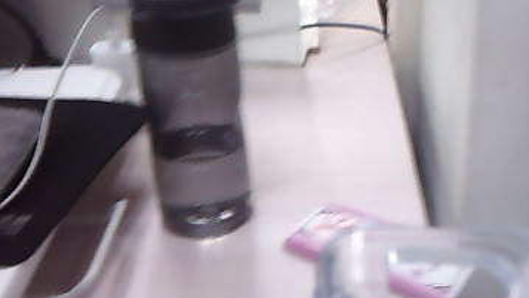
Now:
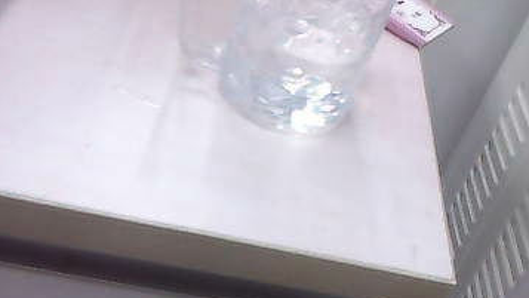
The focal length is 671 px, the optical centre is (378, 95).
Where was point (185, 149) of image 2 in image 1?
out of view
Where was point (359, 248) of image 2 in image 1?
out of view
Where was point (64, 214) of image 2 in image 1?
out of view
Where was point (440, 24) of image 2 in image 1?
[460, 271]
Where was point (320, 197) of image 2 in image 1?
out of view
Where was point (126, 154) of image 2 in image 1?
out of view
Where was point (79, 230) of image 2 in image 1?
out of view
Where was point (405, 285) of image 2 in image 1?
out of view
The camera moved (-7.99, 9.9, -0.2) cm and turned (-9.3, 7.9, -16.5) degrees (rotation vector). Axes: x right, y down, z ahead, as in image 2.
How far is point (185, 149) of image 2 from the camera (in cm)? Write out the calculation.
Same point in image 1: out of view, so can't triangulate
Estimated depth ≈ 31.5 cm
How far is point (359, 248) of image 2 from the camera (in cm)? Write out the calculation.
Same point in image 1: out of view, so can't triangulate
Estimated depth ≈ 30.3 cm
